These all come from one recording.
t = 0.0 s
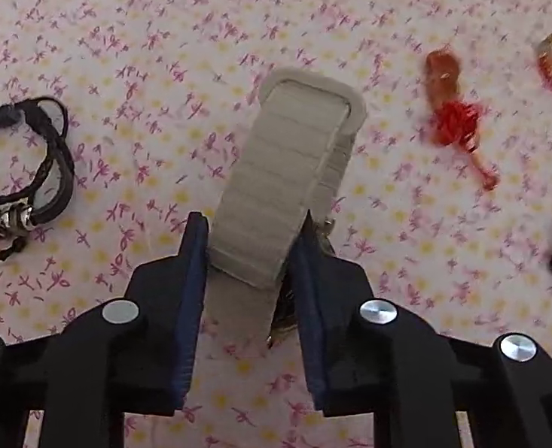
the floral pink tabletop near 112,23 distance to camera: 0.196 m
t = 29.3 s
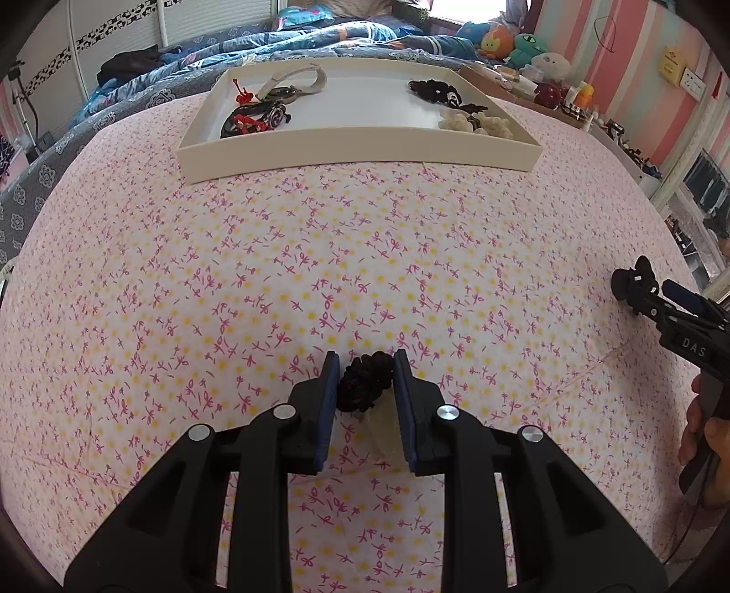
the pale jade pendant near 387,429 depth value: 0.115 m
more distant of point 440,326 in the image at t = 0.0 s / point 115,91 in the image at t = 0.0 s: Point 115,91 in the image at t = 0.0 s
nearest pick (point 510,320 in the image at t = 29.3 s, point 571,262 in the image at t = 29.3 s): Point 510,320 in the image at t = 29.3 s
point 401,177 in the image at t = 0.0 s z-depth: 0.176 m
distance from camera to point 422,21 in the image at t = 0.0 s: 0.208 m
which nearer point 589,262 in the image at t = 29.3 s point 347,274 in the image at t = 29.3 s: Point 347,274 in the image at t = 29.3 s
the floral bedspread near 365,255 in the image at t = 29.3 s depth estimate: 0.163 m
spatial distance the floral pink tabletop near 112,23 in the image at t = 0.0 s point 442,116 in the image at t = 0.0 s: 0.156 m
